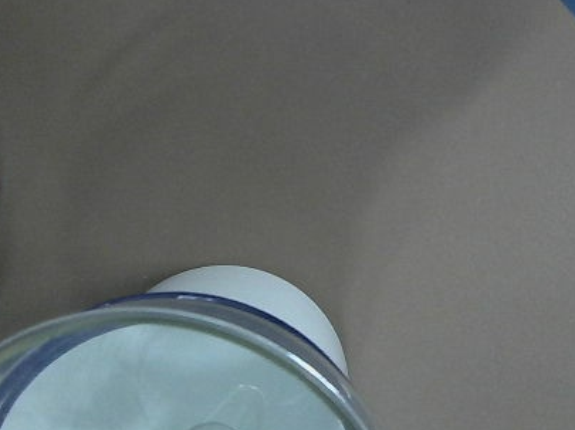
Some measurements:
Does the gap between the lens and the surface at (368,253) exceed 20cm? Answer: Yes
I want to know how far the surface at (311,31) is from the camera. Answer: Approx. 25.9cm
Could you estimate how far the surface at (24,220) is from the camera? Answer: Approx. 27.2cm
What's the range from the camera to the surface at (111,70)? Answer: Approx. 26.5cm
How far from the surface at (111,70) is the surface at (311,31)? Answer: Approx. 8.0cm
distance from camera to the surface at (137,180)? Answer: Approx. 26.8cm
